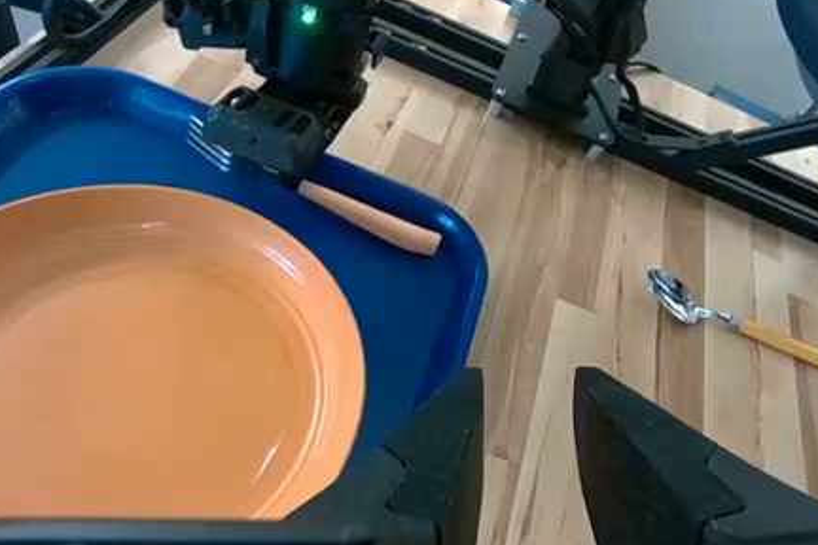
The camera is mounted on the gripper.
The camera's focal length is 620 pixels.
> If you had to point to where the plate at (120, 368) is, would you point right or left of centre?
Left
> From the camera's perspective, should a hand pushing the tan handle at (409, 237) sideways toward the gripper start on its right or left side?
Left
> If this image were projected onto a see-through screen, is the plate at (120, 368) on the right or left for viewers behind the screen?
Right
